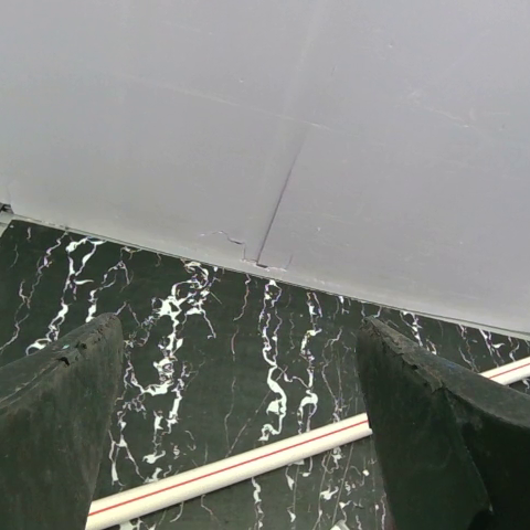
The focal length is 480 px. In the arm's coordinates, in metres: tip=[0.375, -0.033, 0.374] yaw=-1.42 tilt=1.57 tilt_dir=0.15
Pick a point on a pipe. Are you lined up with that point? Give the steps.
Pipe: at (118, 508)
Going straight down, the gripper lands: below the image
Gap right in the image: about -0.032 m
Gap up in the image: about 0.028 m
Image right, in the arm's axes = (cos(yaw), sin(yaw)) = (cos(-1.42), sin(-1.42)) = (0.150, -0.989)
Image up, in the arm's axes = (-sin(yaw), cos(yaw)) = (0.989, 0.150)
Move = gap right * image right + gap up * image up = -0.032 * (0.150, -0.989) + 0.028 * (0.989, 0.150) = (0.023, 0.036) m
Goal = tip + move = (0.375, -0.033) + (0.023, 0.036) = (0.398, 0.003) m
Length of the move = sqrt(0.023^2 + 0.036^2) = 0.043 m
Lined up (within 0.02 m)? 0.043 >= 0.02, so no
